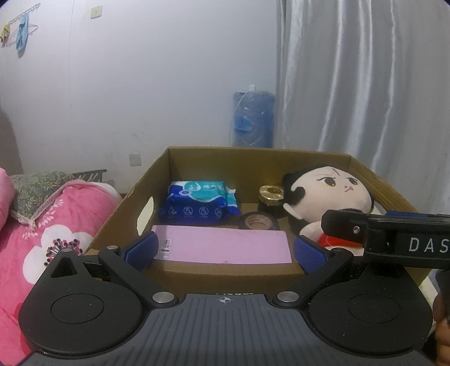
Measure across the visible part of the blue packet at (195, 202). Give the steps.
True span ≈ 12.8 cm
Edges: (163, 202), (236, 202)
Span in pixels = 236 - 163 = 73 px
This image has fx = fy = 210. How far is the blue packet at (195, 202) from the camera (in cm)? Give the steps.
Depth = focal length * true span / span in pixels = 210 * 12.8 / 73 = 36.8 cm
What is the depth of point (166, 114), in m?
1.182
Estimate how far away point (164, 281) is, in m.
0.132
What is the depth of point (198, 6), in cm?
86.3
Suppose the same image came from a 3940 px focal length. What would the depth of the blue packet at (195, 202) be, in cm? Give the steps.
Depth = focal length * true span / span in pixels = 3940 * 12.8 / 73 = 690.8 cm
